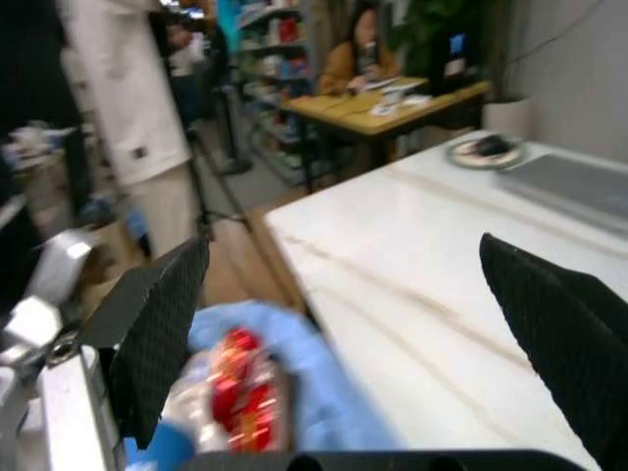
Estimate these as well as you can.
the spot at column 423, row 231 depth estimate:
69.7 cm
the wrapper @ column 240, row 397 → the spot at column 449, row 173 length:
85.1 cm
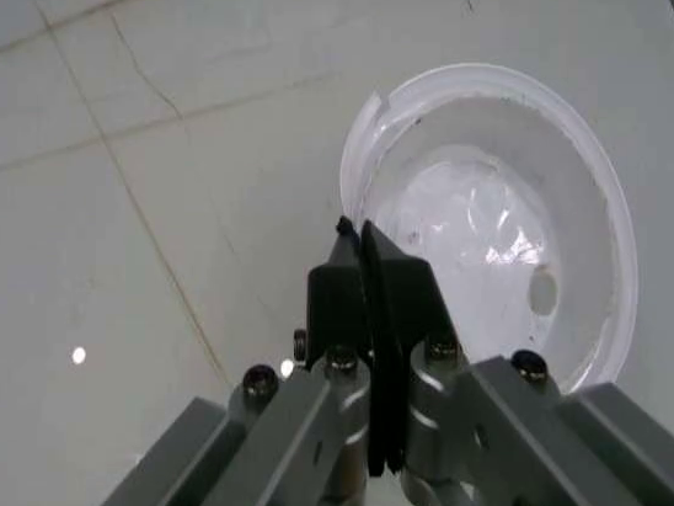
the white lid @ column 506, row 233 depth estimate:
17.1 cm
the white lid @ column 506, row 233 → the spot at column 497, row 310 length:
2.5 cm
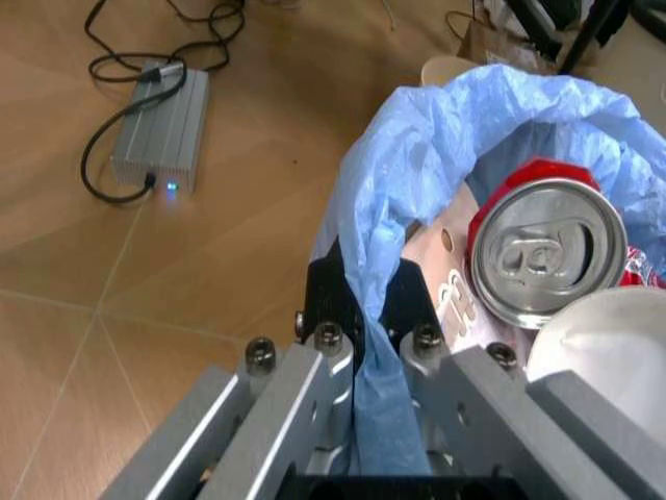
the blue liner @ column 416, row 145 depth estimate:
11.4 cm
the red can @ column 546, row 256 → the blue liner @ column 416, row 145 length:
5.9 cm
